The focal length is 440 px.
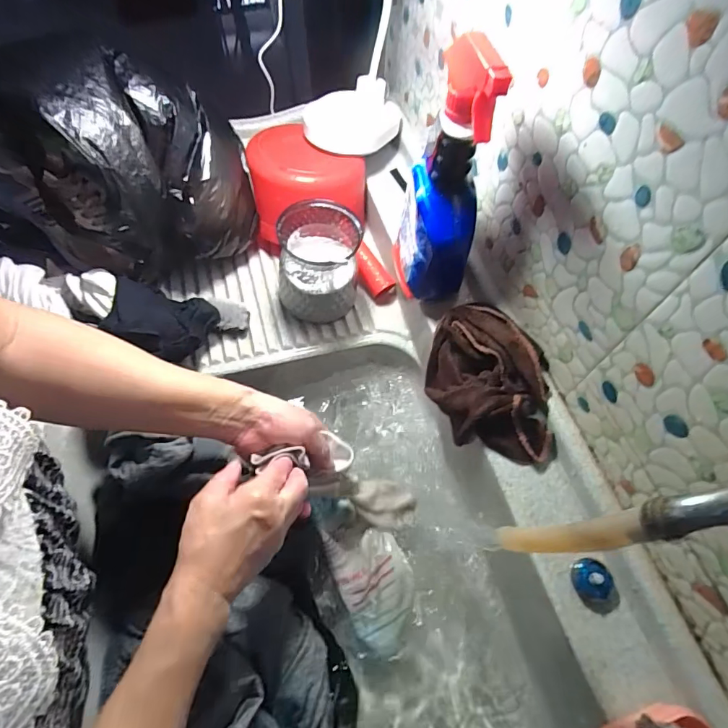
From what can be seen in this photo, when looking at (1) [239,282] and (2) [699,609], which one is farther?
(1) [239,282]

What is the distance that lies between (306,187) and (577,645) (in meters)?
0.579

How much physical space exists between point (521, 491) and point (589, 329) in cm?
17.5

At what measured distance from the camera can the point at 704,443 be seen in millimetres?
310

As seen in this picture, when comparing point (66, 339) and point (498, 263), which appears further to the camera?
point (498, 263)

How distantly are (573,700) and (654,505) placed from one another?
35.2 centimetres

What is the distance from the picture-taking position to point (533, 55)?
1.225 feet

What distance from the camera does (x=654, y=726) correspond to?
33.3cm

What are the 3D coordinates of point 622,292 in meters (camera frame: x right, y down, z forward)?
(0.200, -0.055, 0.343)

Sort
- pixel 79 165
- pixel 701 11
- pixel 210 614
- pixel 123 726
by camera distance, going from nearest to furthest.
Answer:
pixel 701 11
pixel 123 726
pixel 210 614
pixel 79 165

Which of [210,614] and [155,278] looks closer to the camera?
[210,614]

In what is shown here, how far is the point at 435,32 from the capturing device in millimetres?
514

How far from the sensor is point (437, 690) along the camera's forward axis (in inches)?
20.10

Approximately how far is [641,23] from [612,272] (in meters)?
0.160

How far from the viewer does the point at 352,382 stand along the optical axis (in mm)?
652

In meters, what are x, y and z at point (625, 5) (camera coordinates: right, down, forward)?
(0.162, -0.222, 0.275)

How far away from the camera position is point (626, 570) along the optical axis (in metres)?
0.405

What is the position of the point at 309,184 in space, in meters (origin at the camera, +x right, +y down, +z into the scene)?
(-0.071, -0.235, 0.582)

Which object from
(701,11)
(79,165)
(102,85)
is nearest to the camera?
(701,11)

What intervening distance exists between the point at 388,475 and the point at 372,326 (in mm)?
206

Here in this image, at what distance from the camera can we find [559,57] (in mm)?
343

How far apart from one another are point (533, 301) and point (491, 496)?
246 millimetres

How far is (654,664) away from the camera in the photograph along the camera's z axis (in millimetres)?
376
